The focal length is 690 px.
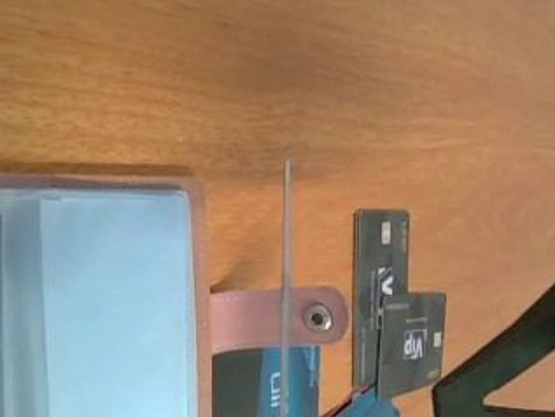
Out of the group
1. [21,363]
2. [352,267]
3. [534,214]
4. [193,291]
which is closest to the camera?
[21,363]

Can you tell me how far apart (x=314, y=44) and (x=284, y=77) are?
2.7cm

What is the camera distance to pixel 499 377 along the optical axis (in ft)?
0.637

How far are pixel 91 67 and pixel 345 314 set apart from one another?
0.385ft

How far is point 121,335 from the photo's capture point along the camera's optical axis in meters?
0.197

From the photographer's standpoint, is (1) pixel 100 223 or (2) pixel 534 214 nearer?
(1) pixel 100 223

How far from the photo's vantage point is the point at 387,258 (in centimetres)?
34.8

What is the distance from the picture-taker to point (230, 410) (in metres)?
0.249

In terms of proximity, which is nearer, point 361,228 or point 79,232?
point 79,232

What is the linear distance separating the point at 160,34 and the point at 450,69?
0.232 m

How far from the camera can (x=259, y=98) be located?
0.266m

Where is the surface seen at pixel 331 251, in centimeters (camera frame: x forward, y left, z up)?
(30.7, -2.4, -2.0)

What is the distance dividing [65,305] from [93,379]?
23 millimetres

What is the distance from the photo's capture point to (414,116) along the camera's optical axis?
0.372m

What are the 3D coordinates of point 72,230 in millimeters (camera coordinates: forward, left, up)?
(183, 55, -6)

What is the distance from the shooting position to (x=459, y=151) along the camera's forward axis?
42.3cm

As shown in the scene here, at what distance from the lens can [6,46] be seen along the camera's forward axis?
0.595 ft

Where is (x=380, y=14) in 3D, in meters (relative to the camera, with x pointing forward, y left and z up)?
(0.341, -0.050, 0.092)

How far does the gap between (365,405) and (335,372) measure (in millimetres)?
33

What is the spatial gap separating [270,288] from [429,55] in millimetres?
184

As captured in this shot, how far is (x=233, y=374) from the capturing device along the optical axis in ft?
0.822

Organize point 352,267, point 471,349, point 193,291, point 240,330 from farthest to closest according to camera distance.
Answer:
point 471,349, point 352,267, point 240,330, point 193,291
